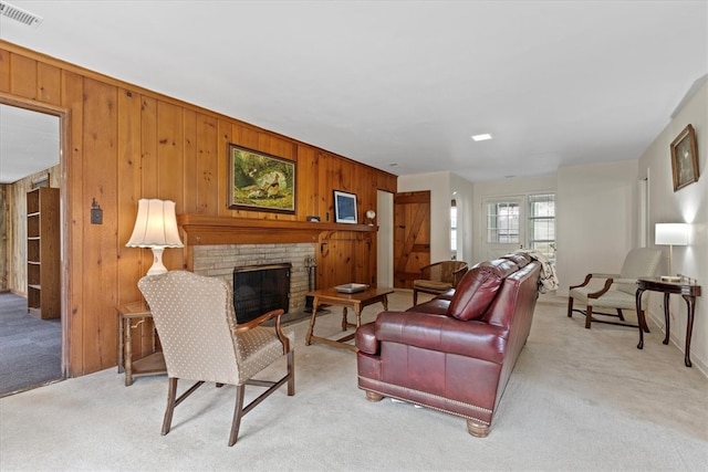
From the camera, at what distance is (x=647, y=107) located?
3426 mm

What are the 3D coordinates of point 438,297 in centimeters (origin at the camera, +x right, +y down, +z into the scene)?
(84, 61, 346)

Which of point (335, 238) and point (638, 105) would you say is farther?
point (335, 238)

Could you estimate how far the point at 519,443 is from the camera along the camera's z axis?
73.4 inches

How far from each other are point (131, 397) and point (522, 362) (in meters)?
3.08

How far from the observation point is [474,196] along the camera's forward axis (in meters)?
8.08

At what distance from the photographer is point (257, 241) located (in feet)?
13.7

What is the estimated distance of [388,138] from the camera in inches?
180

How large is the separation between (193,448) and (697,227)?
4.22 m

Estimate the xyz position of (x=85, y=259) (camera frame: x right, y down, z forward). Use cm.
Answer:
(-210, 18, 274)

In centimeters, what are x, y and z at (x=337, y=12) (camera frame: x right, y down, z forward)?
(-9, -126, 197)

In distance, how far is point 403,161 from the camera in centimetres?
597

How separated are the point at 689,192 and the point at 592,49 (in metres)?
1.98

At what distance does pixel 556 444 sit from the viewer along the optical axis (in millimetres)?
1851

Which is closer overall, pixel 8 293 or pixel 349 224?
pixel 349 224

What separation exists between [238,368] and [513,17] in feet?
8.26

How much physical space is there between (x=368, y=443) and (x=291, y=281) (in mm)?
3029

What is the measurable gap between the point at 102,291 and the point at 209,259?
1.00m

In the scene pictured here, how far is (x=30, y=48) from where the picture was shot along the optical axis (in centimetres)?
239

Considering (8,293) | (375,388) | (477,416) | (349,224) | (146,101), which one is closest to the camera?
(477,416)

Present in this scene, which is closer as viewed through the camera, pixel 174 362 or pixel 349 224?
pixel 174 362

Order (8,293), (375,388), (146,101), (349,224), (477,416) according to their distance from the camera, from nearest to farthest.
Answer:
1. (477,416)
2. (375,388)
3. (146,101)
4. (349,224)
5. (8,293)

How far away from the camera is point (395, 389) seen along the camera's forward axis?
2221 mm
